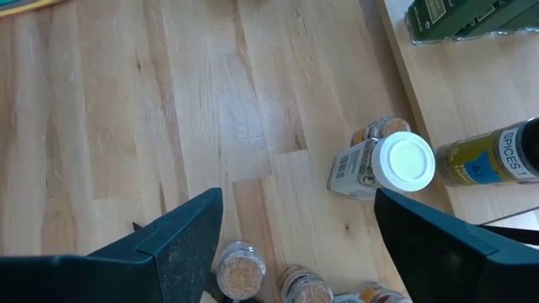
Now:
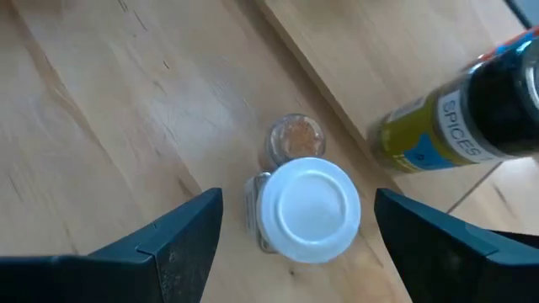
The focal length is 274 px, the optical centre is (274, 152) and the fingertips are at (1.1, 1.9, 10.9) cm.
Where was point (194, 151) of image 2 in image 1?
[311, 121]
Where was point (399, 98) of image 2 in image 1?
[468, 135]
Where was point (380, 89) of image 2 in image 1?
[457, 126]
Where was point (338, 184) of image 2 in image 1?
[425, 152]
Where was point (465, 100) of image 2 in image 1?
[520, 134]
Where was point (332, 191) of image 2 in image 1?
[420, 153]
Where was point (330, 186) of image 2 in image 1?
[420, 150]
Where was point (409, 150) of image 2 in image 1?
[469, 161]
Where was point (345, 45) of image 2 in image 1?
[442, 88]
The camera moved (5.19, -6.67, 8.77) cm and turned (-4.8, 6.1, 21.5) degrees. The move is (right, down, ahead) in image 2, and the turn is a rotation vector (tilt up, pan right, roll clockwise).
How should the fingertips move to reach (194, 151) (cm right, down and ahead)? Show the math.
Same point in image 1: (311, 121)
Lens distortion: small
With the camera's turn undone = (311, 121) rotated by (4.8, -6.1, -21.5) degrees = (264, 92)
Disparity in x = 264 - 194 = 70 px
Pixels from centre = 264 - 274 = -10 px
Depth = (focal length * move right - pixels from centre * move ahead) / disparity = (274 * 5.19 - (-10) * 8.77) / 70 = (1422.06 - (-87.7)) / 70 = 1509.76 / 70 = 21.6 cm
Right of the camera = (x - centre x) * depth / focal length = (194 - 274) * 21.6 / 274 = -6.3 cm
Down from the camera = (y - centre y) * depth / focal length = (151 - 152) * 21.6 / 274 = -0.1 cm
Offset = (right, down, depth) - fingertips = (-6.3, -0.1, 21.6) - (1.1, 1.9, 10.9) = (-7.4, -2.0, 10.7) cm
Between the fingers? no
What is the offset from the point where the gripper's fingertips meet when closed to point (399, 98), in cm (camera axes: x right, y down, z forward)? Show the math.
Same point in image 1: (468, 135)
Lens distortion: small
With the camera's turn undone = (468, 135) rotated by (4.8, -6.1, -21.5) degrees = (408, 52)
Disparity in y = 52 - 98 = -46 px
Pixels from centre = 52 - 152 = -100 px
Depth = (focal length * move down - pixels from centre * move ahead) / disparity = (274 * (-6.67) - (-100) * 8.77) / (-46) = (-1827.58 - (-877)) / (-46) = -950.58 / (-46) = 20.7 cm
Right of the camera = (x - centre x) * depth / focal length = (399 - 274) * 20.7 / 274 = 9.4 cm
Down from the camera = (y - centre y) * depth / focal length = (98 - 152) * 20.7 / 274 = -4.1 cm
Offset = (right, down, depth) - fingertips = (9.4, -4.1, 20.7) - (1.1, 1.9, 10.9) = (8.3, -6.0, 9.8) cm
Between the fingers? no
